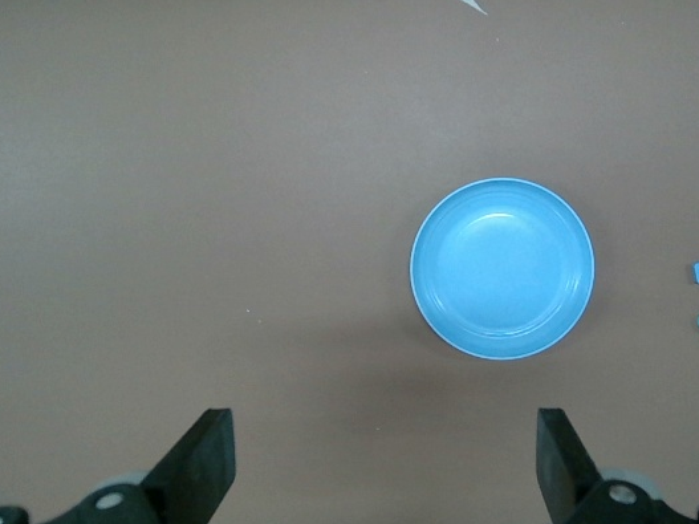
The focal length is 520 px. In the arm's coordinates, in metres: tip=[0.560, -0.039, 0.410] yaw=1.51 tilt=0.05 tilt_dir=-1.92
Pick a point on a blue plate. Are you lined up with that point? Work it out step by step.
Blue plate: pixel (502, 265)
Where the gripper would land: (429, 255)
Offset right in the image ≈ 0.080 m
Offset up in the image ≈ -0.013 m
Image right, in the arm's axes = (cos(yaw), sin(yaw)) = (cos(1.51), sin(1.51)) = (0.061, 0.998)
Image up, in the arm's axes = (-sin(yaw), cos(yaw)) = (-0.998, 0.061)
Move = offset right * image right + offset up * image up = 0.080 * (0.061, 0.998) + (-0.013) * (-0.998, 0.061) = (0.018, 0.079) m
Goal = tip + move = (0.560, -0.039) + (0.018, 0.079) = (0.578, 0.040) m
Length of the move = sqrt(0.018^2 + 0.079^2) = 0.081 m
Lined up (within 0.02 m)? 0.081 >= 0.02, so no
